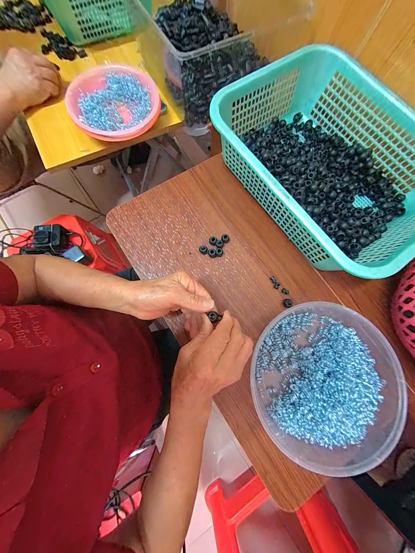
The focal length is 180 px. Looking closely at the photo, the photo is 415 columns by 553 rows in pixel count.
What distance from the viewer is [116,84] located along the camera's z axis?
425 mm

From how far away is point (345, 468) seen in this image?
0.24m

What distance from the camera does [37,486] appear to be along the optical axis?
0.507ft

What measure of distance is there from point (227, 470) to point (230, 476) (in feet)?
0.07

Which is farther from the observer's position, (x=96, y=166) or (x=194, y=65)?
(x=96, y=166)

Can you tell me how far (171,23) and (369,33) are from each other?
424mm

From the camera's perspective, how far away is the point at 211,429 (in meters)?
0.91

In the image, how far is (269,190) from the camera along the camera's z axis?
11.75 inches

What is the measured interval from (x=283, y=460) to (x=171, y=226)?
434mm

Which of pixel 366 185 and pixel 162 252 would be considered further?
pixel 366 185

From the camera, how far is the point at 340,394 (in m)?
0.26

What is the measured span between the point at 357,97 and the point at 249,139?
221 millimetres

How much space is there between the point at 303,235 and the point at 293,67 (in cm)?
34.6

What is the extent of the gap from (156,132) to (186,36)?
8.30 inches

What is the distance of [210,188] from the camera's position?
38.2 cm

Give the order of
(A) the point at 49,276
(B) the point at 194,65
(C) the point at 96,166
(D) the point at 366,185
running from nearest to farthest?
(A) the point at 49,276 → (D) the point at 366,185 → (B) the point at 194,65 → (C) the point at 96,166

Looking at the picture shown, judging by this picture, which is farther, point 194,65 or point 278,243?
point 194,65

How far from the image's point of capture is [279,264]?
342 mm

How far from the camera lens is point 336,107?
0.38m

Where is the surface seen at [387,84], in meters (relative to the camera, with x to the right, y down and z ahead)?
(0.351, -0.375, 0.346)

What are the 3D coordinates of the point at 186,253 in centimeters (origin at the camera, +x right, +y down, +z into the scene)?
(-4.0, -4.5, 34.0)

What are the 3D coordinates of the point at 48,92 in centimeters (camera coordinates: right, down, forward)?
(-39.7, -45.8, 44.0)

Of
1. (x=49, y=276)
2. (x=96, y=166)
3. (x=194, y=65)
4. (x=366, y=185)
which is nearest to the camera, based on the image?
(x=49, y=276)
